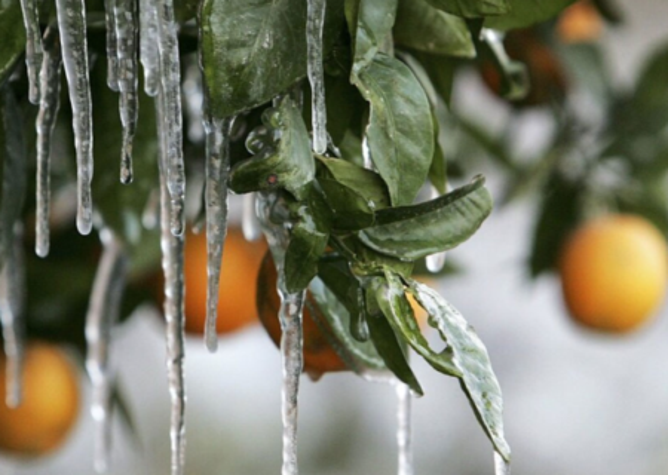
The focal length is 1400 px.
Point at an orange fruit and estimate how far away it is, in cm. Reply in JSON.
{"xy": [309, 327], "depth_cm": 70.5}
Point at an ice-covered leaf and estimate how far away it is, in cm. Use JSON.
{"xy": [463, 359], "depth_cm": 58.4}
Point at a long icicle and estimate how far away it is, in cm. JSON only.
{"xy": [217, 215], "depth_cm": 64.2}
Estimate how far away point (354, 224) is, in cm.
60.9
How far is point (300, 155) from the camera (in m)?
0.61
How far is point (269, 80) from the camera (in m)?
0.61
